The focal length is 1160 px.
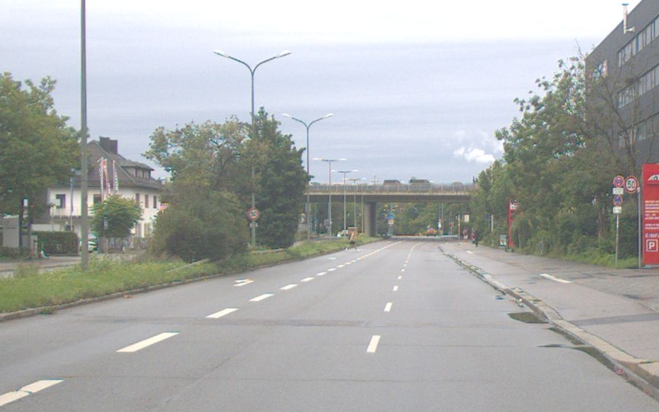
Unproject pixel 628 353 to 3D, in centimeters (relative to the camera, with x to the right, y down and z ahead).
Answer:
(386, 181, 1467)

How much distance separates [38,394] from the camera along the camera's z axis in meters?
11.3

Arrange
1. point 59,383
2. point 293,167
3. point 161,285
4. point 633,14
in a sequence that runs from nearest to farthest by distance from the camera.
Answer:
point 59,383, point 161,285, point 633,14, point 293,167

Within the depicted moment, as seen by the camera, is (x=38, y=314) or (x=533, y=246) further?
(x=533, y=246)

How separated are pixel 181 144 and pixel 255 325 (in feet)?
98.8

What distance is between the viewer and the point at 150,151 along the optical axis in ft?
159

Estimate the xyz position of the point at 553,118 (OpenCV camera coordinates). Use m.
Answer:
(10.73, -4.03, 55.16)

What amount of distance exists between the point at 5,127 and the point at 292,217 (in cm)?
1948

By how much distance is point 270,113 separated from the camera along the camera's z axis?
68549mm

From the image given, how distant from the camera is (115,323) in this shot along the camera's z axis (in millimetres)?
19958

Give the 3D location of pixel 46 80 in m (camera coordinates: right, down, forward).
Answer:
(-19.02, -8.02, 80.62)

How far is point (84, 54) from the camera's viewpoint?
30.4 metres

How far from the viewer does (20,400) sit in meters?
10.9

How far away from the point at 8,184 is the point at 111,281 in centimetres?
4777

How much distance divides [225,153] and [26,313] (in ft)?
89.2

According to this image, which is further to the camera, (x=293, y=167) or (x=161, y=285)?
(x=293, y=167)

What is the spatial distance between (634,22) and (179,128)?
987 inches

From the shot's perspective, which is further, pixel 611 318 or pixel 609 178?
pixel 609 178

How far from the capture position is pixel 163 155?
48.9 metres

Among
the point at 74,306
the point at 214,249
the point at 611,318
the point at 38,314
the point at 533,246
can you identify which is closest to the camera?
the point at 611,318

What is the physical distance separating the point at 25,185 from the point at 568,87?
3603cm

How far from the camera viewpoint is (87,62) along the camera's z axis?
99.9 feet

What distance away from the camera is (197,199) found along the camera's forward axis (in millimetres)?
43379
